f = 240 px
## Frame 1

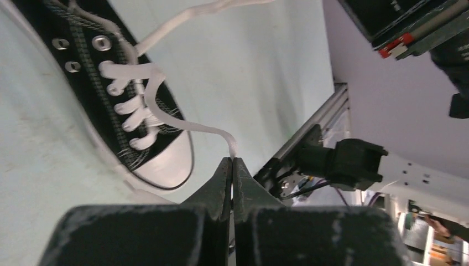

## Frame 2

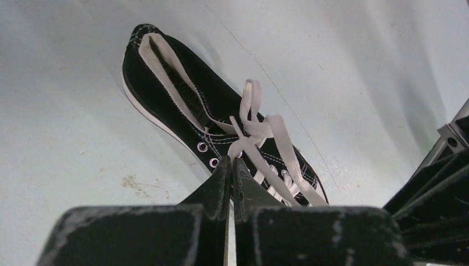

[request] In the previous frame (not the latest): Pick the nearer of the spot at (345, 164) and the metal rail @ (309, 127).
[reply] The spot at (345, 164) is nearer.
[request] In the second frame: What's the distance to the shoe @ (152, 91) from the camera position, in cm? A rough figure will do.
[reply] I'd estimate 16 cm.
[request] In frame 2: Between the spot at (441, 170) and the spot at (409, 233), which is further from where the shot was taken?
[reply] Looks like the spot at (441, 170).
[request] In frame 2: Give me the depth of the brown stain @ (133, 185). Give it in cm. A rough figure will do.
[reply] About 20 cm.
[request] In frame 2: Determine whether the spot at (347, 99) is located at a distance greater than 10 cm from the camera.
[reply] yes
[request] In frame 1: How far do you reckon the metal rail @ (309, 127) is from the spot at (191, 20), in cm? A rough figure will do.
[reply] It comes to 35 cm.
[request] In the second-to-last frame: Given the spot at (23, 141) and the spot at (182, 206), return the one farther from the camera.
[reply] The spot at (23, 141) sits farther back.
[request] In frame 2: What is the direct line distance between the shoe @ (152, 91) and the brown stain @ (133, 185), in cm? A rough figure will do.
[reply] Looks like 9 cm.
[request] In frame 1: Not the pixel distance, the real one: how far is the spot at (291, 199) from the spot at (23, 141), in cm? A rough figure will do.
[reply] roughly 44 cm
